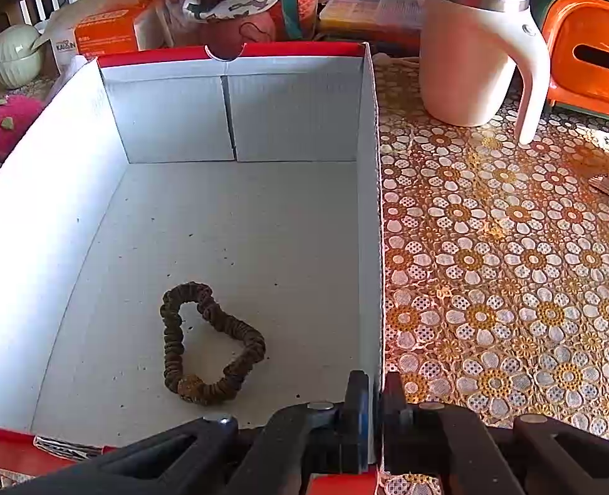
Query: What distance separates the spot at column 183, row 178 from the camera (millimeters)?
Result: 377 mm.
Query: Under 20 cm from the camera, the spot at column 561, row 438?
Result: Yes
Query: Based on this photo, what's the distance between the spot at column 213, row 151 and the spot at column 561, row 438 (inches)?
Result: I'd say 13.8 in.
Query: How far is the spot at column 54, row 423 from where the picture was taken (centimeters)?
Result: 24.5 cm, roughly.
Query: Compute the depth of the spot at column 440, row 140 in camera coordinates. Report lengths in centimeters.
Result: It's 40.4 cm away.
